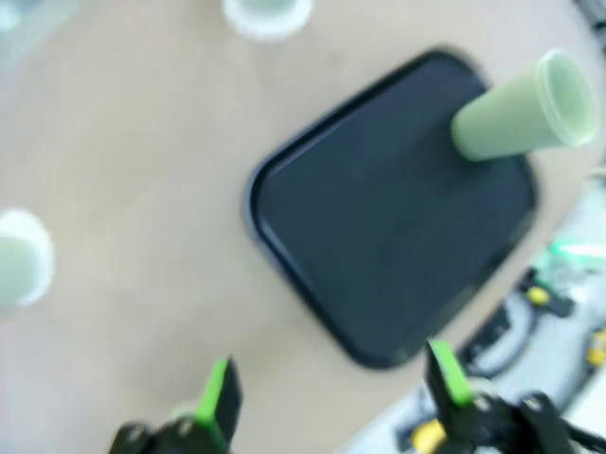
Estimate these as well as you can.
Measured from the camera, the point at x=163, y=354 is 31.3 centimetres away.
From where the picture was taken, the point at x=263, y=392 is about 33.3 centimetres away.
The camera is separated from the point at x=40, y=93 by 27.8 centimetres.
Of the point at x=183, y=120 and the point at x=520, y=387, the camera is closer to the point at x=183, y=120.
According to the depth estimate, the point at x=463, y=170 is 37.3 centimetres from the camera.
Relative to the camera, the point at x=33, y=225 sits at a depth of 28.2 centimetres.
